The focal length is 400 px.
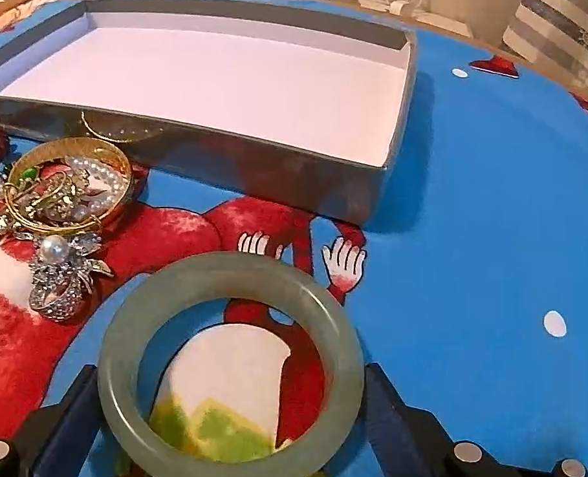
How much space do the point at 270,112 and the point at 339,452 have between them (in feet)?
0.563

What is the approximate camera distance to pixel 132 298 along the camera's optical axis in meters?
0.115

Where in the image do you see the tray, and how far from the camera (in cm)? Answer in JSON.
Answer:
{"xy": [162, 150], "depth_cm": 16.5}

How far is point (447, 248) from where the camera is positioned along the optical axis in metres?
0.162

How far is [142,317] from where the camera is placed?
0.113m

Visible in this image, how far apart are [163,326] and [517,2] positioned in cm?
108.9

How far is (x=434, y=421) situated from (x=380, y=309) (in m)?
0.061

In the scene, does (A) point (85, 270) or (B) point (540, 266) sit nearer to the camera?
(A) point (85, 270)

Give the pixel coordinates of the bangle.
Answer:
(230, 377)

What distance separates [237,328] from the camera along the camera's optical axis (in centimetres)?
13.1

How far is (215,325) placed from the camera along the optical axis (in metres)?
0.131

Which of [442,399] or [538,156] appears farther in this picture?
[538,156]

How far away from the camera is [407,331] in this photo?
13.6cm

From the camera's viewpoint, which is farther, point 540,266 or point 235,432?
point 540,266

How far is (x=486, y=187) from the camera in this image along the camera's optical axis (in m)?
0.192

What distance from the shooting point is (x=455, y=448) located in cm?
7.2

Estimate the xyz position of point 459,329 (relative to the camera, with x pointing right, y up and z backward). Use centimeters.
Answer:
(6.3, -3.2, -13.8)

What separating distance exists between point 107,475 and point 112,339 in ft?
0.140

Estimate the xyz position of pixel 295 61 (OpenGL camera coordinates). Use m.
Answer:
(0.004, 0.122, -0.256)
